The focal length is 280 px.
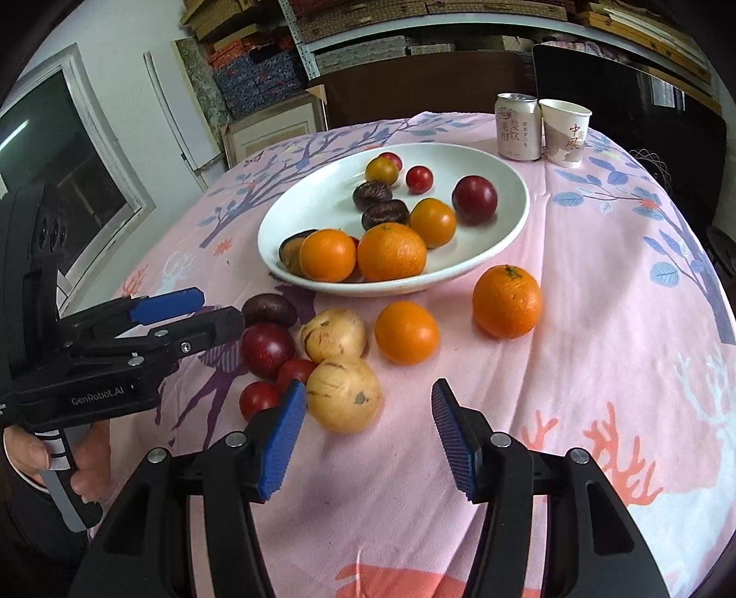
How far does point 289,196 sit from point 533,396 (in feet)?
1.004

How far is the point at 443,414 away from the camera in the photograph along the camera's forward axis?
10.0cm

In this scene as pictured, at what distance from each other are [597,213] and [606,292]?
11.2cm

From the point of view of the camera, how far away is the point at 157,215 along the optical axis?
1.027 m

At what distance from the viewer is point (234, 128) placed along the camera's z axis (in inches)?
44.58

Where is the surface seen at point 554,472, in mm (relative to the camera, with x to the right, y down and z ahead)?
(56, 48, 62)

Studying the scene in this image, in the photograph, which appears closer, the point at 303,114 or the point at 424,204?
the point at 424,204

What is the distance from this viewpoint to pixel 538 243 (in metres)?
0.203

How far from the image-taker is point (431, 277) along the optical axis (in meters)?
0.162

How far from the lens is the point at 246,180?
495mm

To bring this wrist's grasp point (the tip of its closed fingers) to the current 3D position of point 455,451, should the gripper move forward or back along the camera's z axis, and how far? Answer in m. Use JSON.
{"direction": "back", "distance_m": 0.046}

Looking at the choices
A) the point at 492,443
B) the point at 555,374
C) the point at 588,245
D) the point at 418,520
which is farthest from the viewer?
the point at 588,245

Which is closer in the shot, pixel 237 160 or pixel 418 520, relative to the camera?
pixel 418 520

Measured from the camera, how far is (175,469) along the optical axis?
6.1cm

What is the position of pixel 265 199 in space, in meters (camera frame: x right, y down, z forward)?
(-0.159, -0.174, 0.387)

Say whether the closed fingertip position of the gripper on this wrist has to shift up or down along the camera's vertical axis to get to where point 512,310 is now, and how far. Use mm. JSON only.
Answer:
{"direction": "up", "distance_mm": 38}

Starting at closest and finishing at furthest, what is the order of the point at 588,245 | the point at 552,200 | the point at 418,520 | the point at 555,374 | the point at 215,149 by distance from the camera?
1. the point at 418,520
2. the point at 555,374
3. the point at 588,245
4. the point at 552,200
5. the point at 215,149

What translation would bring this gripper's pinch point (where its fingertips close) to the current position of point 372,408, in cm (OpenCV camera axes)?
(0.0, 1.2, 1.2)

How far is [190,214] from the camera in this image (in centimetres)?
47.3

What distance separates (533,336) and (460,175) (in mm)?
206

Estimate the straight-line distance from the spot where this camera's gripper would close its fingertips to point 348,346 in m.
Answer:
0.040

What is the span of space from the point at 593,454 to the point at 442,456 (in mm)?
88

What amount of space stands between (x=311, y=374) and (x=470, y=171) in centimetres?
26.7

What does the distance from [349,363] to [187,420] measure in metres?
0.157

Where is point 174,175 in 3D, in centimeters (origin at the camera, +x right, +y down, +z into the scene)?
(-98.5, -70.0, 104.8)

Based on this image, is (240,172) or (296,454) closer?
(296,454)

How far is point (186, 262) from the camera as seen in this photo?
0.344 metres
